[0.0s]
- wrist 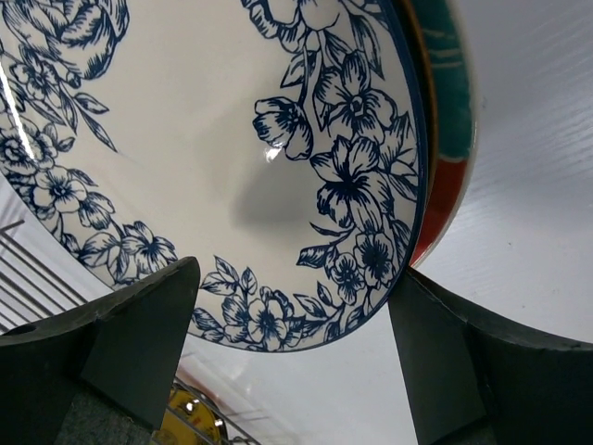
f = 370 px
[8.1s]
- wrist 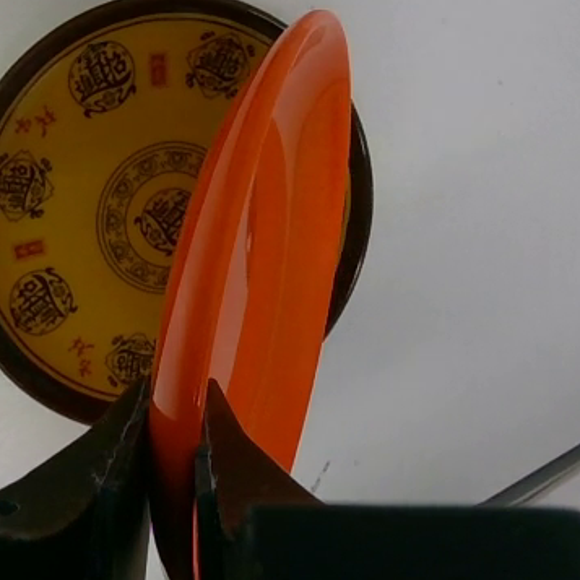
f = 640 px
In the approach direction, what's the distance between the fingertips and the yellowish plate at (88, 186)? 8.7 cm.
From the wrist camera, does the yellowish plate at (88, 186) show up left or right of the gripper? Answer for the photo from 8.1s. Left.
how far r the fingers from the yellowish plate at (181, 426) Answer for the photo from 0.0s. 31.8 cm.
